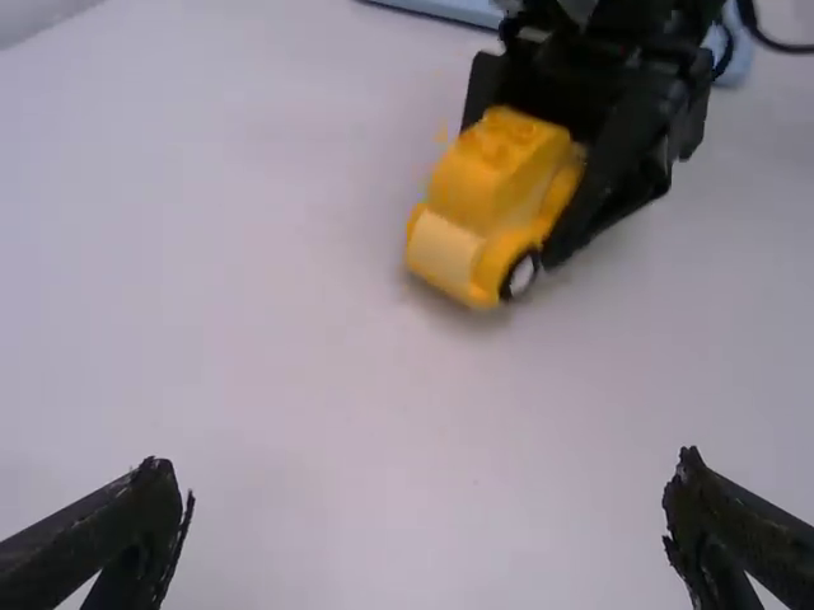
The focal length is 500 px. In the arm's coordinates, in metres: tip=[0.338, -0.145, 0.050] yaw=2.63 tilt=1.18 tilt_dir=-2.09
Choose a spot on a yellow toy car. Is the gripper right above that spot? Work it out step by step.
Yellow toy car: at (499, 186)
Spot straight below the gripper: (413, 593)
Error right in the picture ≈ 0.031 m
Error up in the picture ≈ 0.124 m
Picture right, in the arm's axes = (cos(yaw), sin(yaw)) = (cos(2.63), sin(2.63)) = (-0.872, 0.490)
Picture up, in the arm's axes = (-sin(yaw), cos(yaw)) = (-0.490, -0.872)
Move = error right × picture right + error up × picture up = 0.031 × (-0.872, 0.490) + 0.124 × (-0.490, -0.872) = (-0.088, -0.093) m
New position = tip + move = (0.338, -0.145) + (-0.088, -0.093) = (0.250, -0.238) m
Length of the move = √((-0.088)² + (-0.093)²) = 0.128 m
Lined up (within 0.02 m)? 0.128 ≥ 0.02, so no
